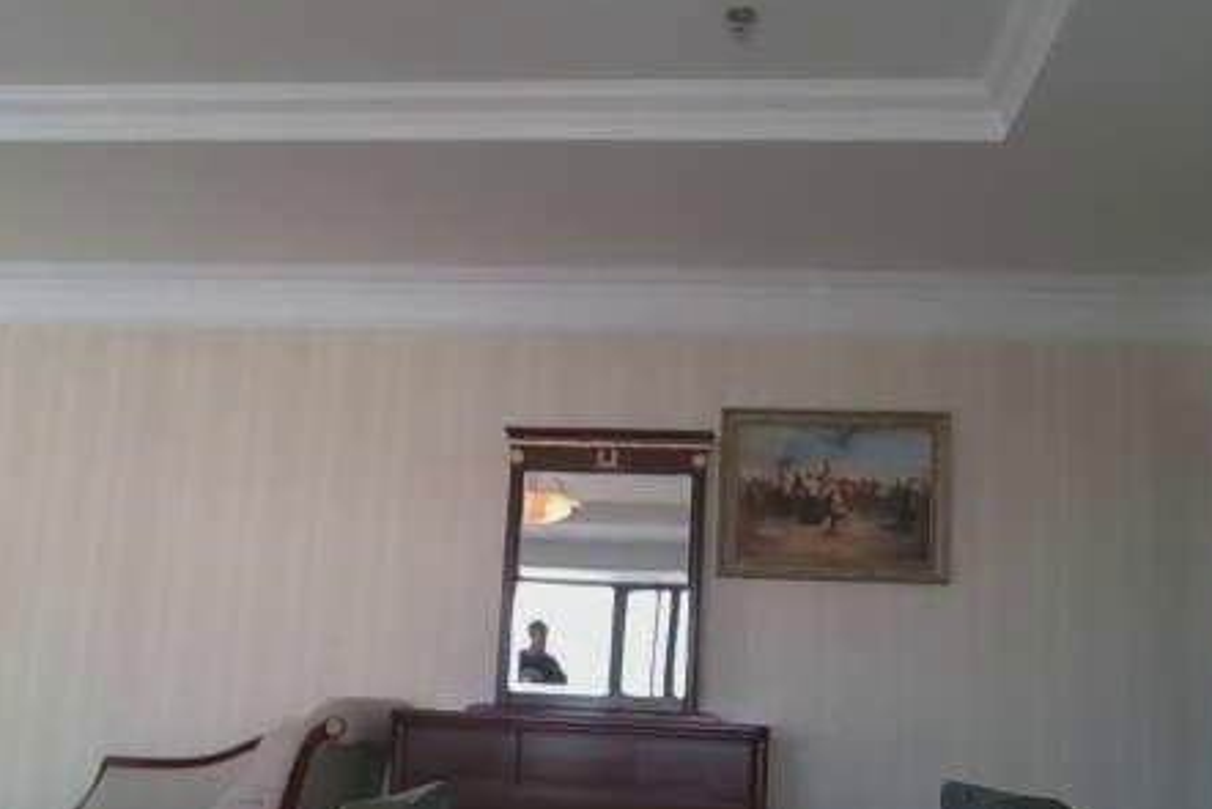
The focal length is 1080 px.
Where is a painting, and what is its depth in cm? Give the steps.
Location: (837, 494)
Endpoints: (723, 493), (947, 498)
Apparent span = √((947 − 723)² + (498 − 493)²) = 224 px
Physical span ≈ 79.4 cm
Distance = focal length × physical span ÷ apparent span = 1080 × 79.4 ÷ 224 = 382.8 cm
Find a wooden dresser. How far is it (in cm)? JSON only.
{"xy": [618, 796], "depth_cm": 330.9}
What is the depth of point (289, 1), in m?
2.70
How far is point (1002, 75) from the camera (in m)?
2.82
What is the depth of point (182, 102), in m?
3.14
